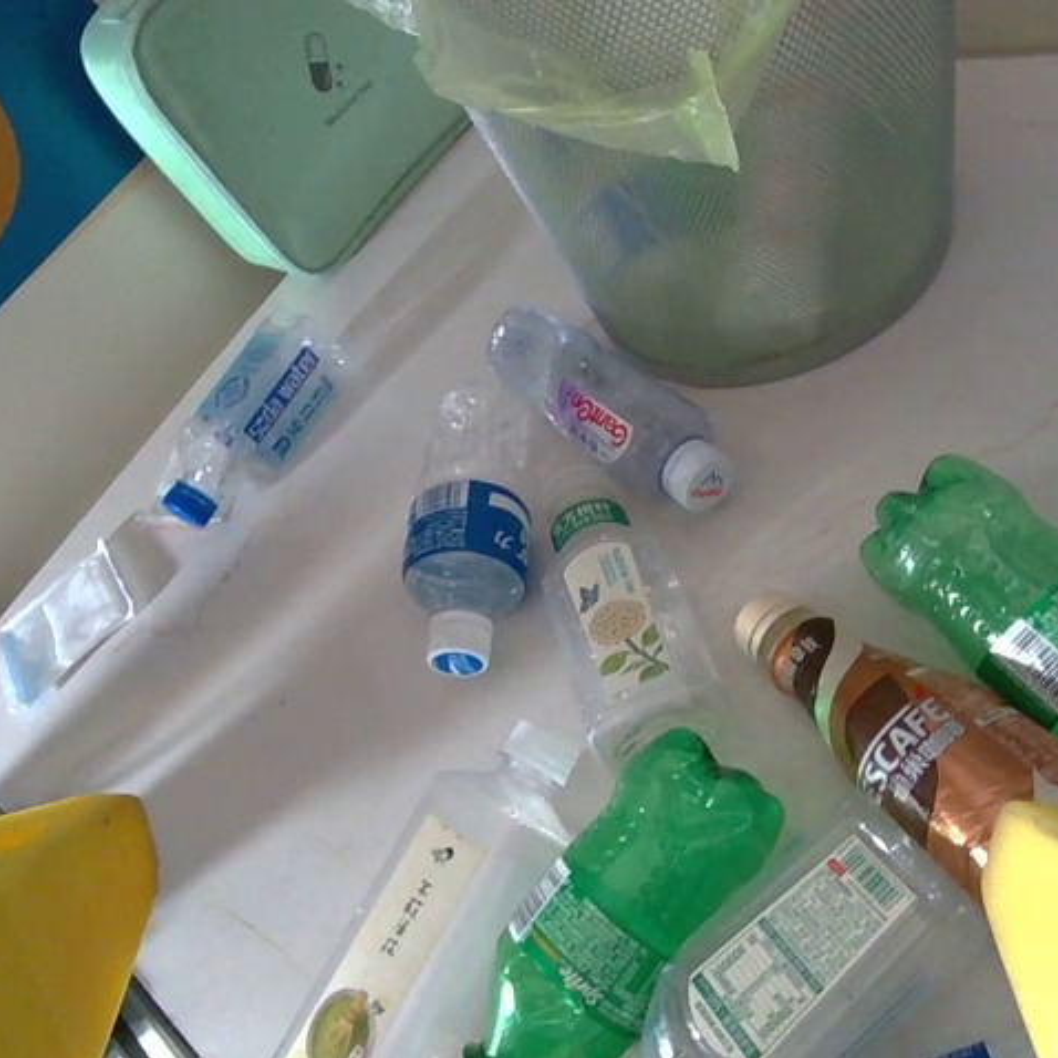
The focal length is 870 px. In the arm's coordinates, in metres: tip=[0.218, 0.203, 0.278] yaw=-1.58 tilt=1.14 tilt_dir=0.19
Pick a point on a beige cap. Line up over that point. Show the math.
Beige cap: at (762, 623)
Where the gripper would land: (851, 1043)
Error right in the picture ≈ -0.011 m
Error up in the picture ≈ 0.155 m
Picture right, in the arm's axes = (cos(yaw), sin(yaw)) = (cos(-1.58), sin(-1.58)) = (-0.009, -1.000)
Picture up, in the arm's axes = (-sin(yaw), cos(yaw)) = (1.000, -0.009)
Move = error right × picture right + error up × picture up = -0.011 × (-0.009, -1.000) + 0.155 × (1.000, -0.009) = (0.155, 0.010) m
Target = tip + move = (0.218, 0.203) + (0.155, 0.010) = (0.373, 0.213) m
Length of the move = √(0.155² + 0.010²) = 0.155 m
Lined up before moving (within 0.02 m)? 0.155 ≥ 0.02, so no
